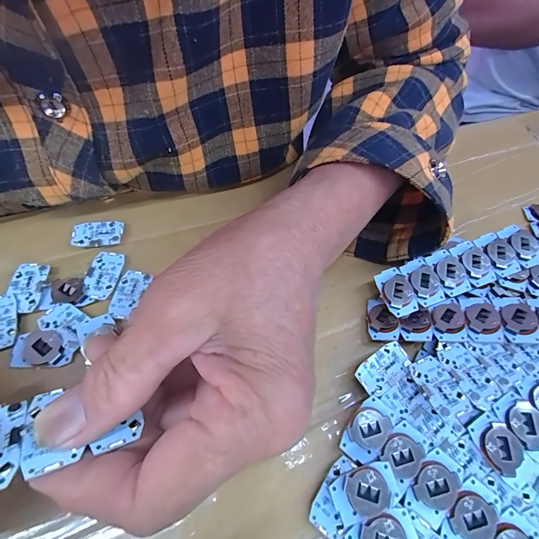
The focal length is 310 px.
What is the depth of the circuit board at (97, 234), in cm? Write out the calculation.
Endpoints: (70, 236), (124, 232)
Physical size ~ 3.5 cm
Size in pixels = sqrt((124 - 70)**2 + (236 - 232)**2) = 54 px
Distance = focal length * physical size / size in pixels = 310 * 3.5 / 54 = 20.1 cm
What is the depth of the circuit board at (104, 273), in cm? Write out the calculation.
Endpoints: (114, 252), (91, 298)
Physical size ~ 3.1 cm
Size in pixels = sqrt((114 - 91)**2 + (298 - 252)**2) = 51 px
Distance = focal length * physical size / size in pixels = 310 * 3.1 / 51 = 18.8 cm
